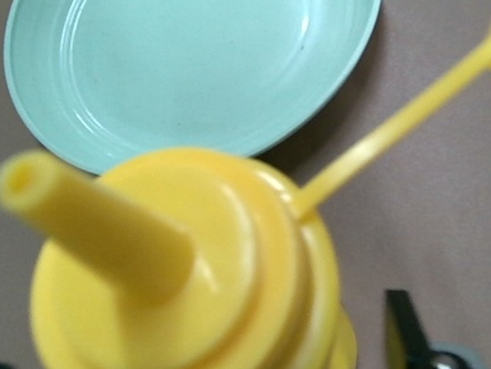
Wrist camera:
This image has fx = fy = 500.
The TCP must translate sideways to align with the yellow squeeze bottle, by 0.010 m left.
